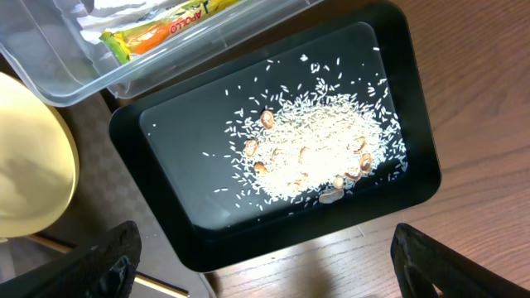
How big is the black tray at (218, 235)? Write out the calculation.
True size ≈ 27.2 cm
Opposite edges: (149, 203), (421, 92)
Size in pixels = √((421 − 149)² + (203 − 92)²) = 294 px
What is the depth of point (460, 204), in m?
0.300
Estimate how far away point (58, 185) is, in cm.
29.7
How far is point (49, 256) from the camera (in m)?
0.323
